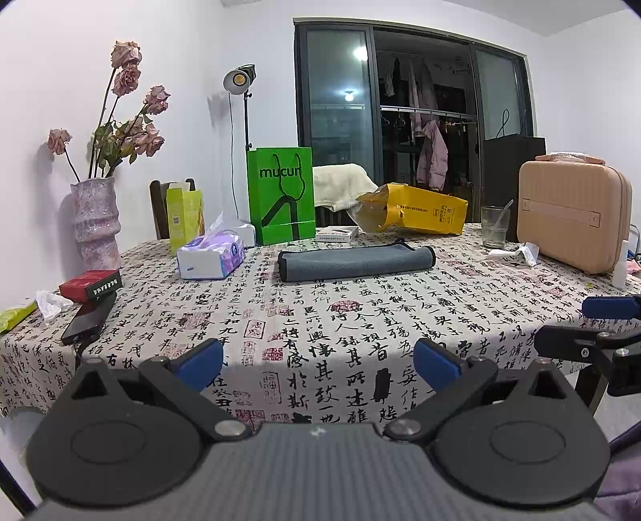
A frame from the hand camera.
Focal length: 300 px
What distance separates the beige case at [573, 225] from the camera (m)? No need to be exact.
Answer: Around 0.47 meters.
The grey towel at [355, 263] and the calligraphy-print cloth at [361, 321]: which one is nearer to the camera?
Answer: That would be the calligraphy-print cloth.
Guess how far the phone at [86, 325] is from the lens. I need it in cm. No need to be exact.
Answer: Roughly 33 centimeters.
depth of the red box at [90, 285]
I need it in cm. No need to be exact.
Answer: Somewhere near 44 centimeters.
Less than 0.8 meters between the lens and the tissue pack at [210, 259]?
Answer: Yes.
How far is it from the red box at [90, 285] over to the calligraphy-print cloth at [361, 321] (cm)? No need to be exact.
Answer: Best guess: 48 centimeters.
